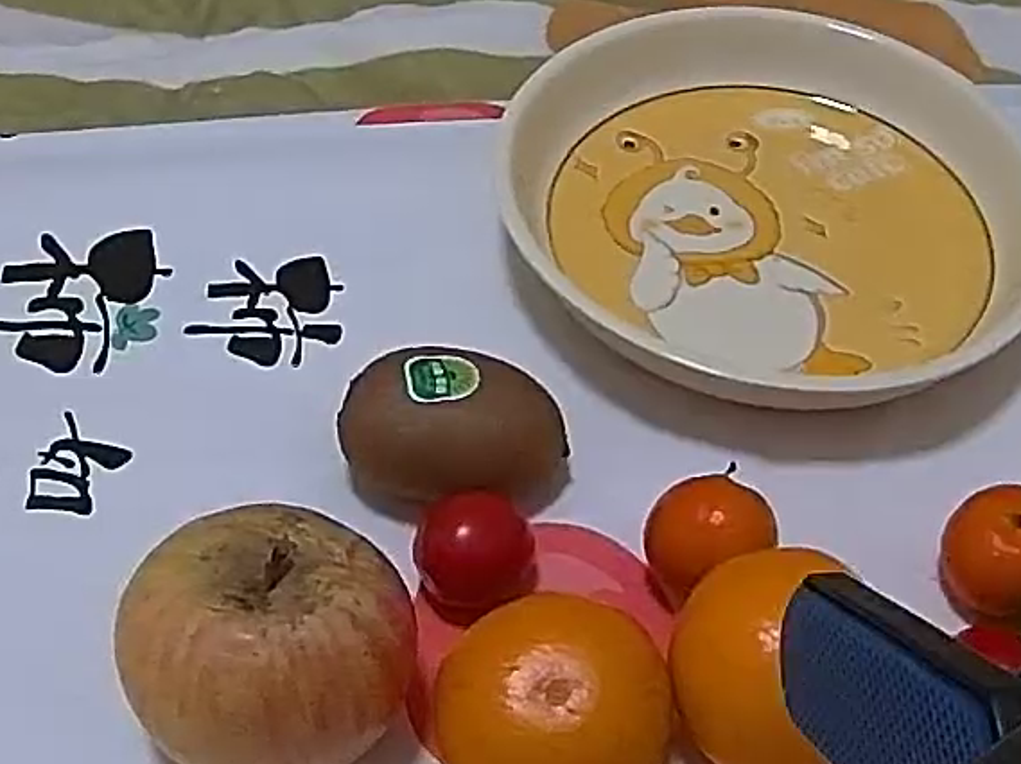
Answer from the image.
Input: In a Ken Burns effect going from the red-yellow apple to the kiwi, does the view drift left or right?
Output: Right.
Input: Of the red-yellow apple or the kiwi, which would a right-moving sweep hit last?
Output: The kiwi.
